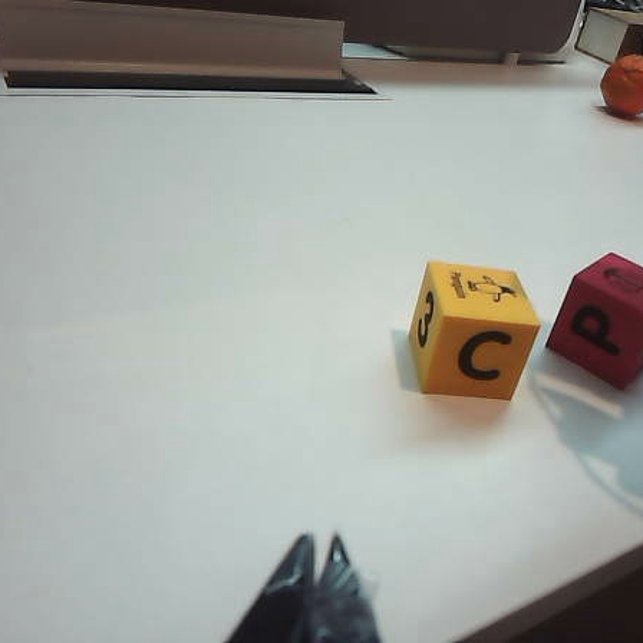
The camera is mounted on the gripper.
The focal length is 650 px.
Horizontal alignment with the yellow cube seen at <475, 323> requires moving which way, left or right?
right
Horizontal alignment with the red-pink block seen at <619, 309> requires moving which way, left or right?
right
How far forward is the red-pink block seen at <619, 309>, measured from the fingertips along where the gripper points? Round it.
24 centimeters
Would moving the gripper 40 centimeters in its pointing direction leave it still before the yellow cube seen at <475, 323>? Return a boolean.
false
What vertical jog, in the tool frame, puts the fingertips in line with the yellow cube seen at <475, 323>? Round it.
down 8 centimeters
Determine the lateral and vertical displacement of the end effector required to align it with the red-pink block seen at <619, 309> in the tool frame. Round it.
right 13 centimeters, down 10 centimeters
